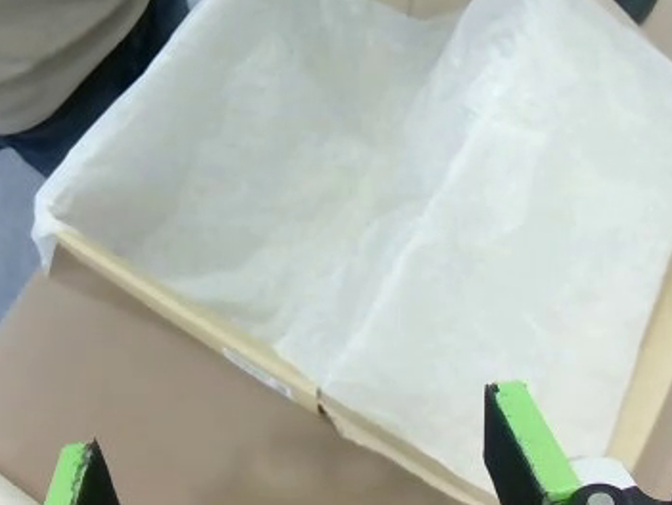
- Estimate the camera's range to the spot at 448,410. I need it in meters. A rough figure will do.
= 0.40
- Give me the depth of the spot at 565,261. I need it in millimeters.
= 451
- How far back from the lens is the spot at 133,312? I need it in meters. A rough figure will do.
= 0.52
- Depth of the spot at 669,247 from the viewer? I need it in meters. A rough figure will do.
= 0.48
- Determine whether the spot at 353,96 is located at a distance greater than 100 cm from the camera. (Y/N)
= N
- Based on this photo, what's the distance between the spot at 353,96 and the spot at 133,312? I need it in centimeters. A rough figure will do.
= 25
